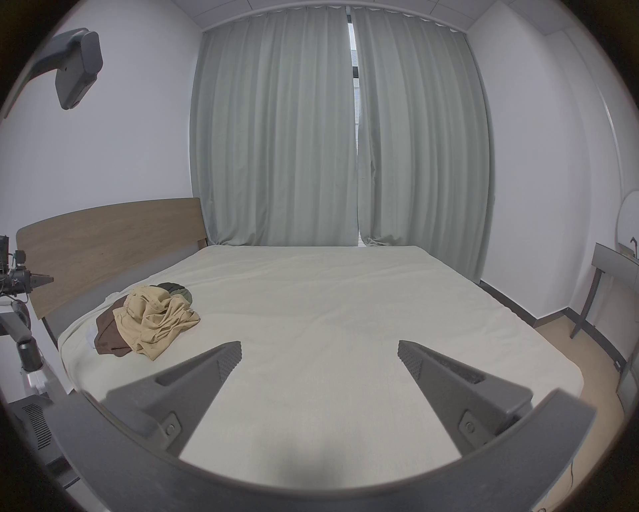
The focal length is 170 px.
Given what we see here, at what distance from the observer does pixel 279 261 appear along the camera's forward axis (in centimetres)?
109.6

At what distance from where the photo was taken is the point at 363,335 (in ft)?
1.512

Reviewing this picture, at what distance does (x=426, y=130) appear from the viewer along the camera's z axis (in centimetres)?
106.5

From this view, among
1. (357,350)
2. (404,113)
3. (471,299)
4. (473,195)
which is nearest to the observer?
(357,350)

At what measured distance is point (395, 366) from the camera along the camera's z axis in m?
0.348

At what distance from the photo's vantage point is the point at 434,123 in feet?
3.422

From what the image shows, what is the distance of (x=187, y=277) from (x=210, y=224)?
0.807 meters

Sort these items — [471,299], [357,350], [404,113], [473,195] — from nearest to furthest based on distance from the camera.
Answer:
[357,350] → [471,299] → [404,113] → [473,195]

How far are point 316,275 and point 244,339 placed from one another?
49.2cm

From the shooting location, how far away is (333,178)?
130.2 cm

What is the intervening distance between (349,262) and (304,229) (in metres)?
0.579

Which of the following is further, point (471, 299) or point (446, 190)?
point (446, 190)

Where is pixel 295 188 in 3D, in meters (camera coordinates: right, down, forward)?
(-0.192, -0.546, 1.337)

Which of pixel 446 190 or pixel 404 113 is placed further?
pixel 446 190

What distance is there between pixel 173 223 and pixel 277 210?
865mm

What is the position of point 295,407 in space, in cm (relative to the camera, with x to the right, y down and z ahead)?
(-4.7, 29.6, 27.1)

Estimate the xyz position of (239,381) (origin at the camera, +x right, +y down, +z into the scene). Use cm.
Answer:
(-18.4, 28.7, 32.0)

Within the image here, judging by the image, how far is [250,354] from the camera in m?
0.402

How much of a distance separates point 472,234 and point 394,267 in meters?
1.052

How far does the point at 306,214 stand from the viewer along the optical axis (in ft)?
4.650

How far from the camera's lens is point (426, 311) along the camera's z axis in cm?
53.7

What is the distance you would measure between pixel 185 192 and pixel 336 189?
4.479 ft

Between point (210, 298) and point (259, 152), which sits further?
point (259, 152)
